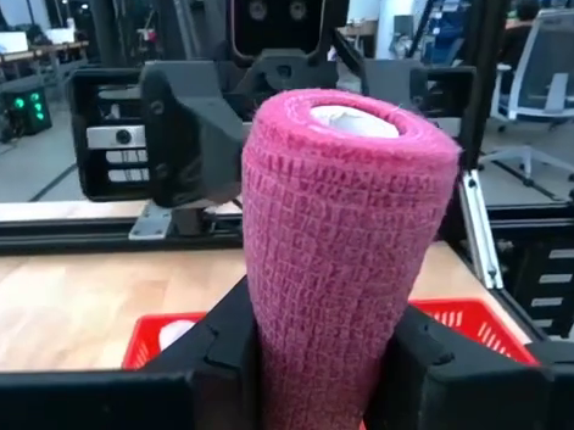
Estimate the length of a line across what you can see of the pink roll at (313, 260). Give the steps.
Real size: about 3.0 cm
Edge pixels: (246, 260), (422, 260)
Size in pixels = 422 - 246 = 176 px
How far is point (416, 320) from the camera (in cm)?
7.3
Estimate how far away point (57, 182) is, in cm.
302.9
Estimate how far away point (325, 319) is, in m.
0.065
